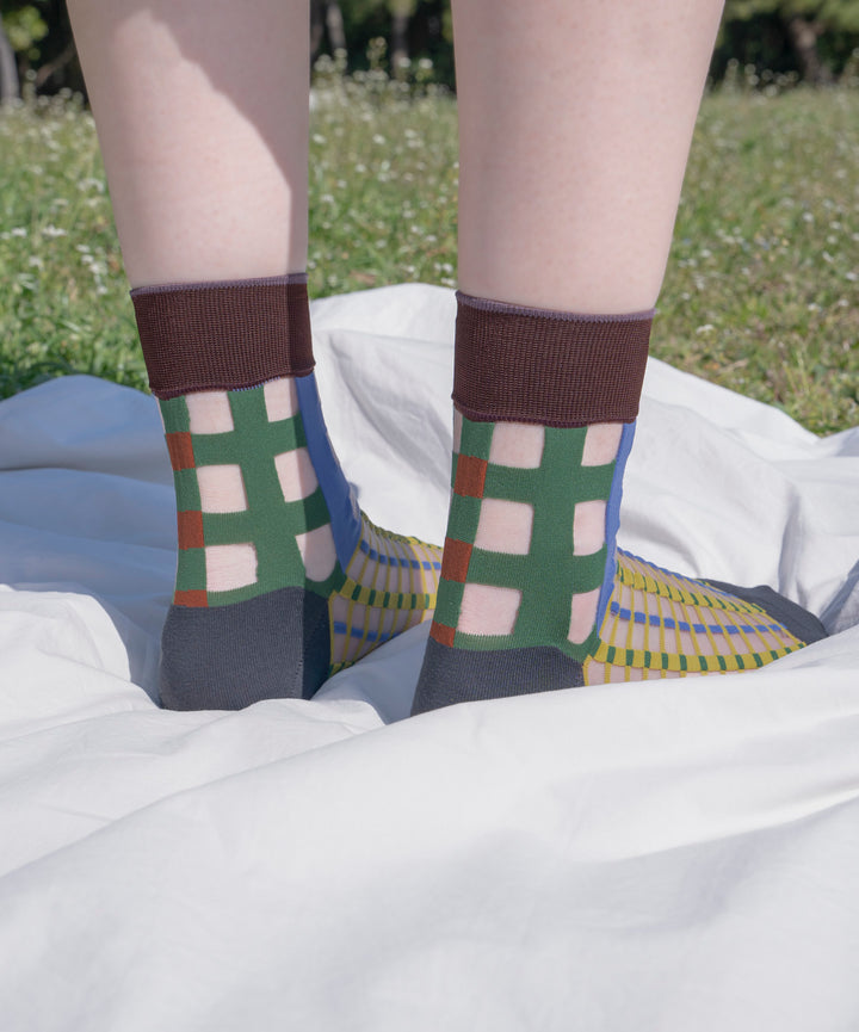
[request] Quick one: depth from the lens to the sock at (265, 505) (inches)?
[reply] It's 27.9 in away.
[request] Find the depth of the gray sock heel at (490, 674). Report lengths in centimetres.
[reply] I'd estimate 66.4 cm.
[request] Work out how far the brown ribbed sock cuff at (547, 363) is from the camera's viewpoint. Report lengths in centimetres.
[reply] Its depth is about 62.1 cm.
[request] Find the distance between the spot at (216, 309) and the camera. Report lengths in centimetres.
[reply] Close to 67.8 cm.
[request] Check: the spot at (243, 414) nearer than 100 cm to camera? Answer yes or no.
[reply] yes
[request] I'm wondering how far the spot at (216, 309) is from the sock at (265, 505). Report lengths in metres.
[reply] Around 0.093 m.
